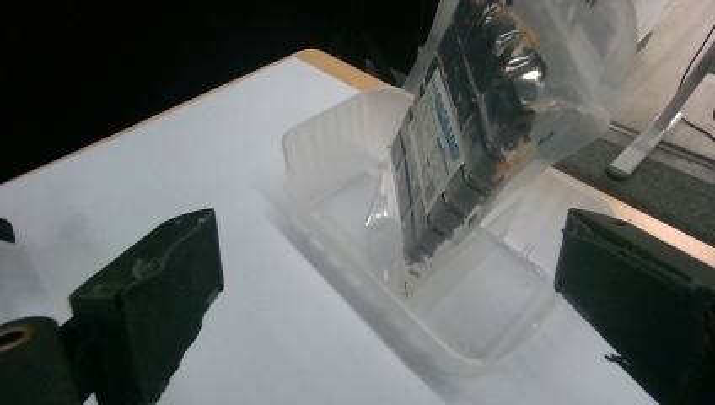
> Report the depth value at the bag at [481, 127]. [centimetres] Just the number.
20.0
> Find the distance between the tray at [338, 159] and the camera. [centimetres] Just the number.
37.3
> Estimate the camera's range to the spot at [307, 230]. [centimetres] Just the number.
35.7
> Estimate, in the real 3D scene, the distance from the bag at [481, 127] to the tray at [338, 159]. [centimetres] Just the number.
19.4
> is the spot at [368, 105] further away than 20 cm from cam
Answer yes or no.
yes
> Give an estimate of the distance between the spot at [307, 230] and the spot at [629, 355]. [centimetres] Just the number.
30.3
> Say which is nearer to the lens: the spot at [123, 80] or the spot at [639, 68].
spot at [123, 80]
